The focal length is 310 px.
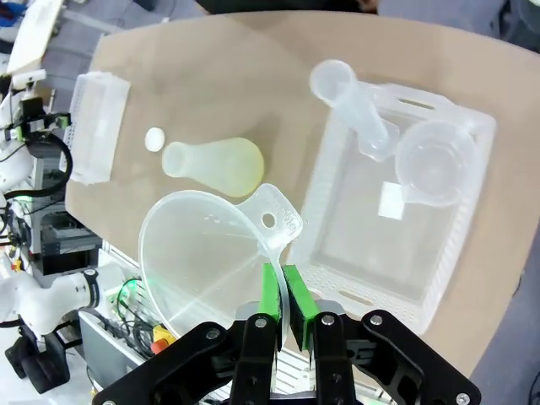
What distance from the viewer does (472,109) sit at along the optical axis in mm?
363

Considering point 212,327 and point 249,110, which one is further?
point 249,110

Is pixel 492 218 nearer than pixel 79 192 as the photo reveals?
Yes

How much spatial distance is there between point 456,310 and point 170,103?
2.214 feet

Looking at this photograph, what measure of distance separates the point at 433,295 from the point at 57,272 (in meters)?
2.666

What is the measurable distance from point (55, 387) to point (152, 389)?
2870mm

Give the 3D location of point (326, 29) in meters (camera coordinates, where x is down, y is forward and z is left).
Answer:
(-0.306, 0.461, -0.094)

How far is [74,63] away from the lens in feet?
7.690

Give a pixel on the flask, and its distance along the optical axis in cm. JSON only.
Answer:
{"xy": [213, 161], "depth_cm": 42.4}

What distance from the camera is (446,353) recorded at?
386mm

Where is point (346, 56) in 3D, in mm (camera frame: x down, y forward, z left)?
(-244, 448, -122)

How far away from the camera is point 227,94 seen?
553 mm

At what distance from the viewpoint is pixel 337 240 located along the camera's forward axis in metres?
0.467

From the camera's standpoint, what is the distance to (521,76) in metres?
0.320

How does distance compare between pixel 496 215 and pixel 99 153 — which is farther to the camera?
pixel 99 153

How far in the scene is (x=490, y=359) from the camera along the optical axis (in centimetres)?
99.1

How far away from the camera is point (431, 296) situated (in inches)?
13.78

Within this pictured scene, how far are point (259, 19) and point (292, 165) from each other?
30.3 cm

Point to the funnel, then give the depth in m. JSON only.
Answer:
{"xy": [211, 252], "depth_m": 0.187}
